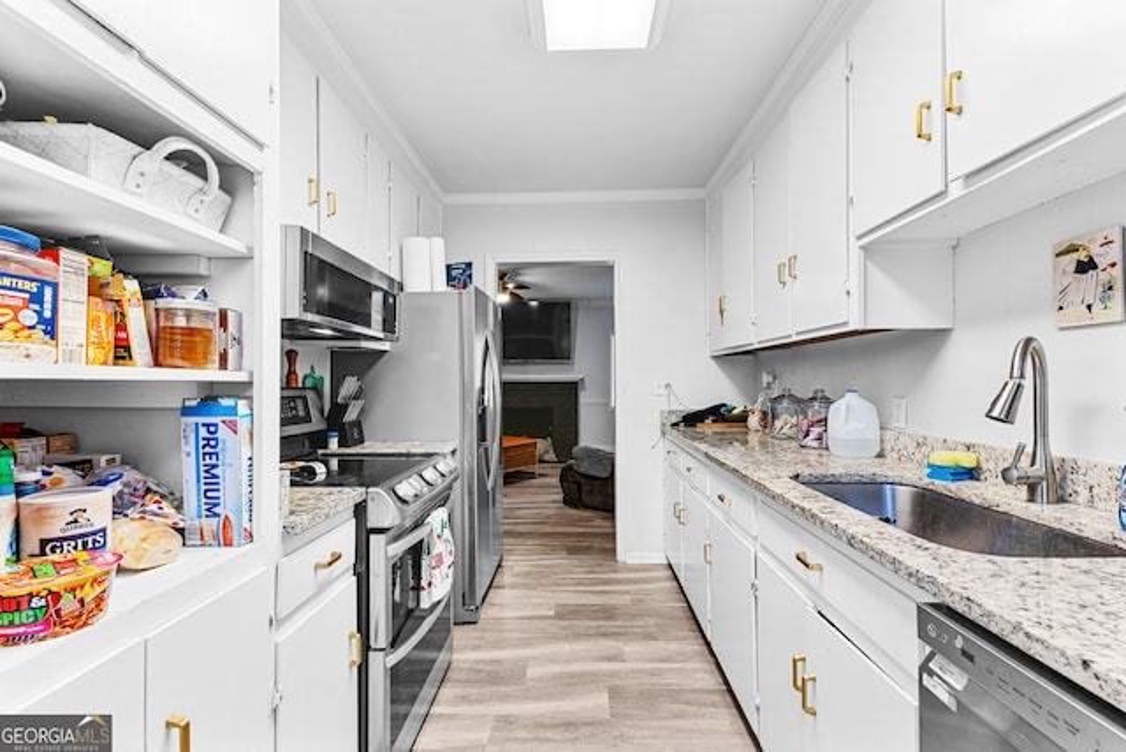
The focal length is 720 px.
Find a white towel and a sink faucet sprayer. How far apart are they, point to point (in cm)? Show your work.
White towel: pixel (437, 559), depth ≈ 248.8 cm
Sink faucet sprayer: pixel (1040, 423), depth ≈ 174.2 cm
Difference in the image plane ≈ 166.7 cm
Depth difference = 248.8 - 174.2 = 74.6 cm
Total distance = √(difference in the image plane² + depth difference²) = √(166.7² + 74.6²) = 182.6 cm
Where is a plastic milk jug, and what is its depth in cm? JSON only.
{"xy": [854, 427], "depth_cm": 266.6}
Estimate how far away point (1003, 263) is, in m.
2.036
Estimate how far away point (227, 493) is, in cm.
144.5
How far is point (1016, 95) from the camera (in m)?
1.521
